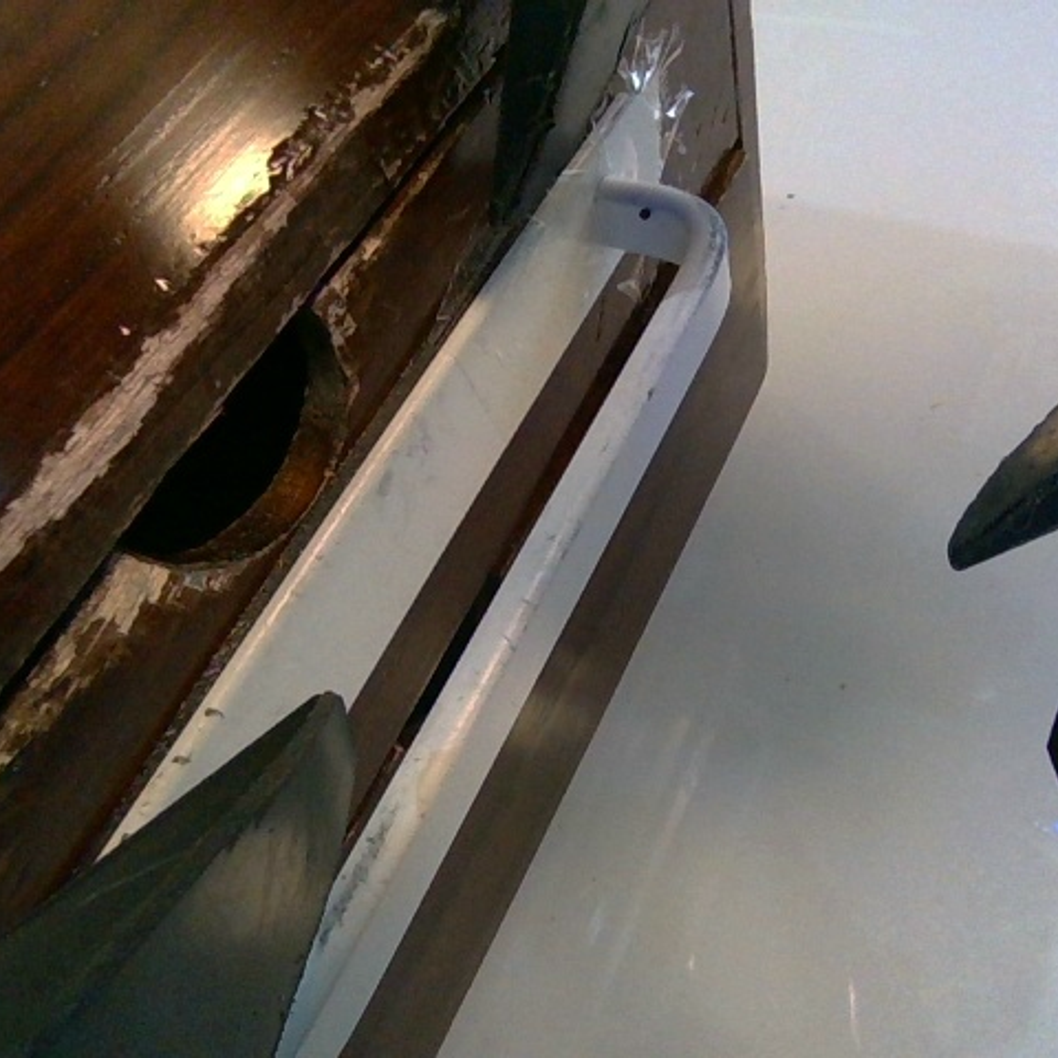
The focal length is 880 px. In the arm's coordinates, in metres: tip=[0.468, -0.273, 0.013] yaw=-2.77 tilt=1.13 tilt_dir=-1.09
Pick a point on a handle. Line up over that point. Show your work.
Handle: at (571, 552)
Going straight down, the gripper lands at: (777, 968)
Error right in the image ≈ -0.018 m
Error up in the image ≈ 0.032 m
Image right, in the arm's axes = (cos(yaw), sin(yaw)) = (cos(-2.77), sin(-2.77)) = (-0.932, -0.363)
Image up, in the arm's axes = (-sin(yaw), cos(yaw)) = (0.363, -0.932)
Move = error right × image right + error up × image up = -0.018 × (-0.932, -0.363) + 0.032 × (0.363, -0.932) = (0.028, -0.023) m
New position = tip + move = (0.468, -0.273) + (0.028, -0.023) = (0.496, -0.296) m
Distance to move = √(0.028² + (-0.023)²) = 0.036 m
Lined up to begin with (within 0.02 m)? 0.036 ≥ 0.02, so no
